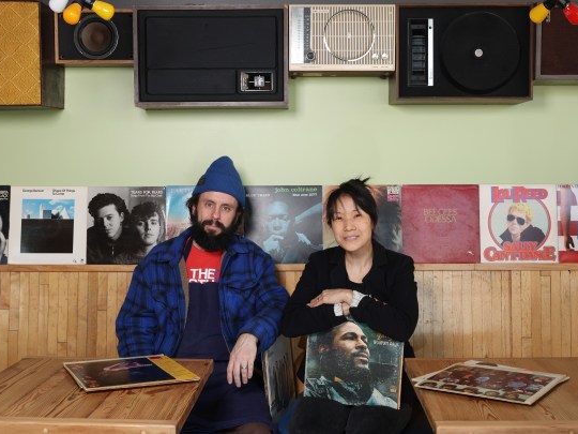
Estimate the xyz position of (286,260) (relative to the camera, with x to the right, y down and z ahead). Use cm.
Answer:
(-1, 21, 316)

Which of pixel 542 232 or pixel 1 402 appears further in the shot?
pixel 542 232

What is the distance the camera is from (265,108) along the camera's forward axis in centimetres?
318

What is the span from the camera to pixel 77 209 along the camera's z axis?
3187 millimetres

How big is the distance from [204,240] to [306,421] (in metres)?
0.86

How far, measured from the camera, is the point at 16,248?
318 cm

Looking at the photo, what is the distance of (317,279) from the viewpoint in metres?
2.63

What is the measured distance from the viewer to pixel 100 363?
78.1 inches

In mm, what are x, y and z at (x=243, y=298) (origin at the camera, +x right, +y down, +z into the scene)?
(-182, 325, 2690)

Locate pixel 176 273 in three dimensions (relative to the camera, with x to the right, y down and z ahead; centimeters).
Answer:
(-45, 22, 266)

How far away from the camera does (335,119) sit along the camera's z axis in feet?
10.5

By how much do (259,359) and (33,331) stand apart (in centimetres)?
122

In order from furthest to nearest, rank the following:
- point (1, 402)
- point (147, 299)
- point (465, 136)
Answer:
point (465, 136), point (147, 299), point (1, 402)

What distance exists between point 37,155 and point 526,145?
2.32 m

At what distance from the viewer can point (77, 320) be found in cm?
317

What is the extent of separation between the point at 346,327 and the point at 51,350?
1.62 meters

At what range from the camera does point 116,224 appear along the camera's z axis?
10.4 ft

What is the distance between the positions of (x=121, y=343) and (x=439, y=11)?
1933 mm

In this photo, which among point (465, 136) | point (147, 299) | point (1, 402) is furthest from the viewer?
point (465, 136)

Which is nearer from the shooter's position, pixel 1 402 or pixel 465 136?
pixel 1 402

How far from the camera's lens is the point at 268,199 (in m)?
3.17

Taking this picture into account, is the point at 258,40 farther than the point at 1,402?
Yes

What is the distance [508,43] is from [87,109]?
6.38 feet
